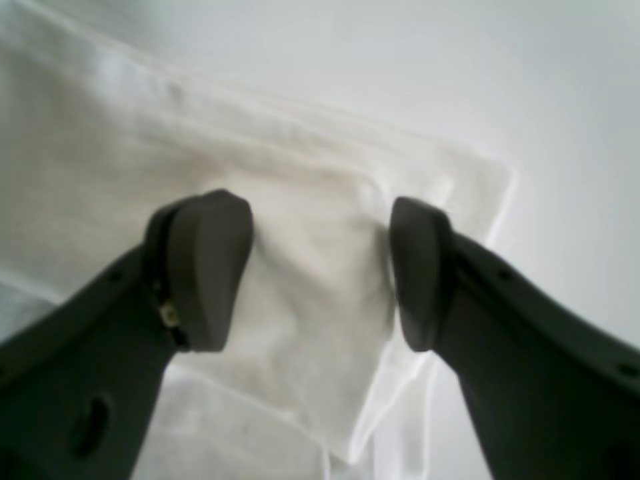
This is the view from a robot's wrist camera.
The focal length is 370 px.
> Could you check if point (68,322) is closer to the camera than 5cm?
No
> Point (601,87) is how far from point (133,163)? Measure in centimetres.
Approximately 19.4cm.
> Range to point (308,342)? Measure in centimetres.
That's 15.1cm.
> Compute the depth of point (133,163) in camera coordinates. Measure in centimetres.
It's roughly 13.3cm from the lens.
